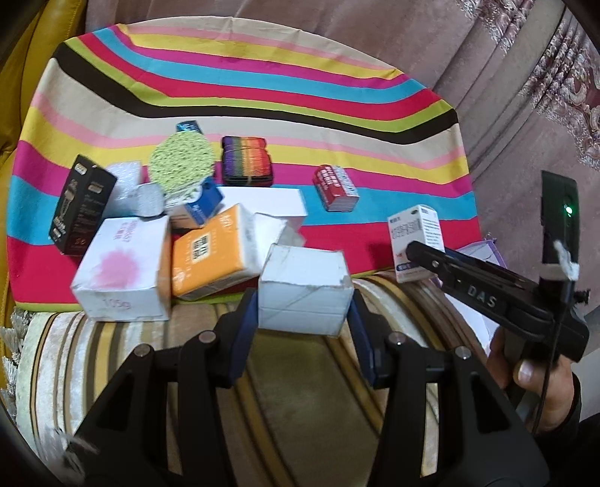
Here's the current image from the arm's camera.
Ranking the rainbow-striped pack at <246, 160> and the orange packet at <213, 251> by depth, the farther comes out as the rainbow-striped pack.
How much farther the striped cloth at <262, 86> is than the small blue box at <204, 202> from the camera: 28.5 cm.
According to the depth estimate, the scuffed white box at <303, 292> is 10.3 cm from the camera.
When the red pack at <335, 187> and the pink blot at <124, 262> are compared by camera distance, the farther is the red pack.
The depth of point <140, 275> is 11.4 cm.
